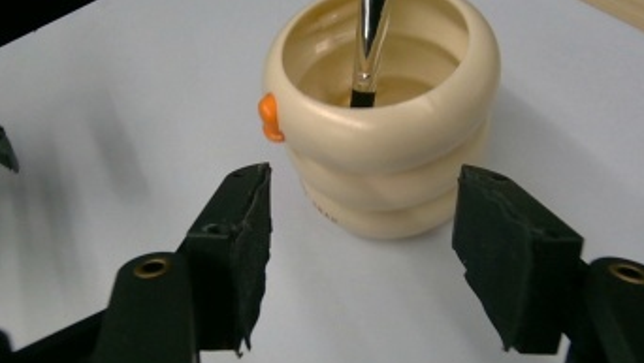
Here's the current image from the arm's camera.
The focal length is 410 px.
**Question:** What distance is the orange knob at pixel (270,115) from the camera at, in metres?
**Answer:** 0.168 m

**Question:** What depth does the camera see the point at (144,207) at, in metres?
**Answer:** 0.277 m

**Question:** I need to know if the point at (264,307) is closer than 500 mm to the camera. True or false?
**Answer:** true

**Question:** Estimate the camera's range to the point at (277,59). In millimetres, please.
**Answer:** 173 mm

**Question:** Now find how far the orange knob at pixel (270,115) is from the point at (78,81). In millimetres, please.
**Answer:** 287 mm

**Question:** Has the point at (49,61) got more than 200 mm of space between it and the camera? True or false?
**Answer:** true

